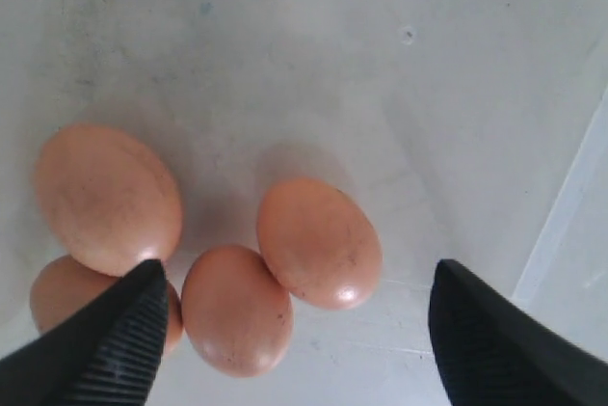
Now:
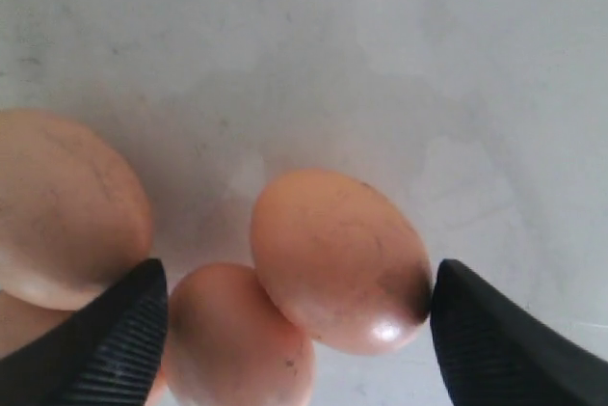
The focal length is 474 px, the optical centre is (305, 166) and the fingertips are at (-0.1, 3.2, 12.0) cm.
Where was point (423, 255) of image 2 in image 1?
[377, 240]
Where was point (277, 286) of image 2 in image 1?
[276, 261]
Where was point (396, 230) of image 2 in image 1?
[360, 223]
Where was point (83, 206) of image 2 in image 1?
[146, 200]
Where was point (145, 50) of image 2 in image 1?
[181, 82]
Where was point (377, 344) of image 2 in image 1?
[342, 301]
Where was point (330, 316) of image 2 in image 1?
[313, 282]
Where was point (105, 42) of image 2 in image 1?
[149, 74]
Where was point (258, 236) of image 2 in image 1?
[263, 225]
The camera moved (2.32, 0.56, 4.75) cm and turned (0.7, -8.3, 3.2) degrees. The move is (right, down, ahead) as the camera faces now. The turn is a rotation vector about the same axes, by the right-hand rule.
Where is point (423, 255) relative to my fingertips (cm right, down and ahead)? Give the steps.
Match in image 1: (377, 240)
Lens distortion: small
Corrected for the turn = (377, 240) rotated by (-0.7, 8.3, -3.2) degrees = (454, 242)
Parallax in x = 454 - 423 = 31 px
Pixels from centre = 454 - 305 = 149 px
Depth = (focal length * move right - pixels from centre * move ahead) / parallax = (474 * 2.32 - 149 * 4.75) / 31 = (1099.68 - 707.75) / 31 = 391.93 / 31 = 12.6 cm
Right of the camera = (x - centre x) * depth / focal length = (423 - 305) * 12.6 / 474 = 3.1 cm
Down from the camera = (y - centre y) * depth / focal length = (255 - 166) * 12.6 / 474 = 2.4 cm
From the fingertips = (right, down, depth) - fingertips = (3.1, 2.4, 12.6) - (-0.1, 3.2, 12.0) = (3.2, -0.8, 0.6) cm
Would the fingertips close on that exact spot? maybe
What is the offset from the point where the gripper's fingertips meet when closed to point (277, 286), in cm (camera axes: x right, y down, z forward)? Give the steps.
Match in image 1: (276, 261)
Lens distortion: small
Corrected for the turn = (276, 261) rotated by (-0.7, 8.3, -3.2) degrees = (350, 267)
Parallax in x = 350 - 277 = 73 px
Pixels from centre = 350 - 305 = 45 px
Depth = (focal length * move right - pixels from centre * move ahead) / parallax = (474 * 2.32 - 45 * 4.75) / 73 = (1099.68 - 213.75) / 73 = 885.93 / 73 = 12.1 cm
Right of the camera = (x - centre x) * depth / focal length = (277 - 305) * 12.1 / 474 = -0.7 cm
Down from the camera = (y - centre y) * depth / focal length = (286 - 166) * 12.1 / 474 = 3.1 cm
From the fingertips = (right, down, depth) - fingertips = (-0.7, 3.1, 12.1) - (-0.1, 3.2, 12.0) = (-0.6, -0.1, 0.1) cm
Would the fingertips close on that exact spot? yes
